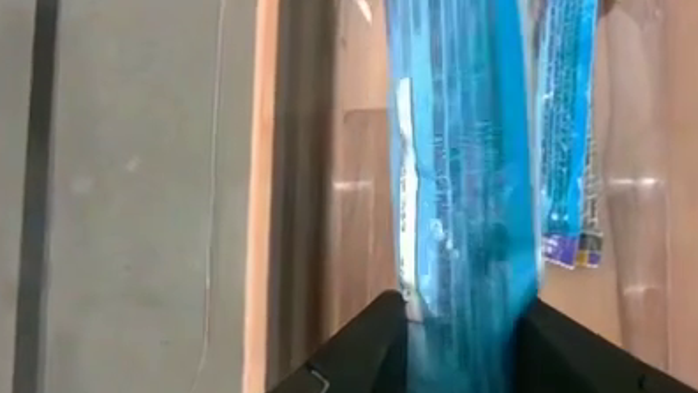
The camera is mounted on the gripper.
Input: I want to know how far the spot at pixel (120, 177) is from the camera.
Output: 1.41 m
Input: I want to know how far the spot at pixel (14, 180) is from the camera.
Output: 1.53 m
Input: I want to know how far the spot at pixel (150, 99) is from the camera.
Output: 1.40 m
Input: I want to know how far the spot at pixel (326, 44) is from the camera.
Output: 0.28 m
